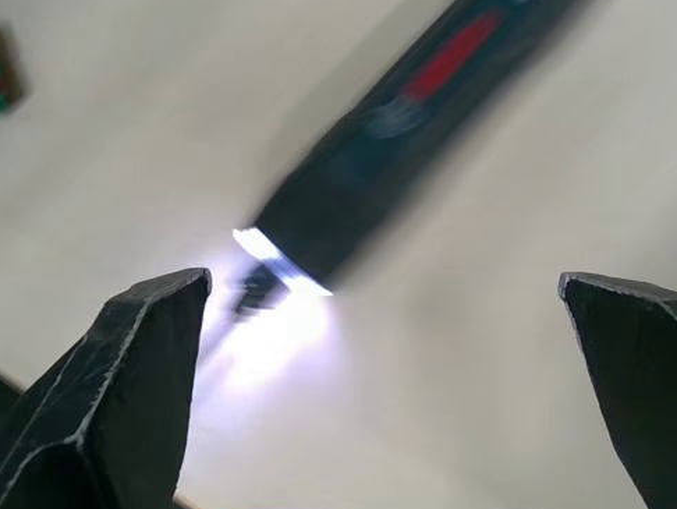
Of the surface at (309,327) and the surface at (644,347), the more distant from the viewpoint is the surface at (309,327).
Of the surface at (117,315) and the surface at (257,340), the one with the larger depth is the surface at (257,340).
Taking depth into account, the surface at (117,315) and the surface at (257,340) are 12.0 cm apart.
The camera sees the surface at (627,460) at a depth of 8.2 cm.
Checking the surface at (652,495) against the surface at (454,10), the farther from the camera turns out to be the surface at (454,10).
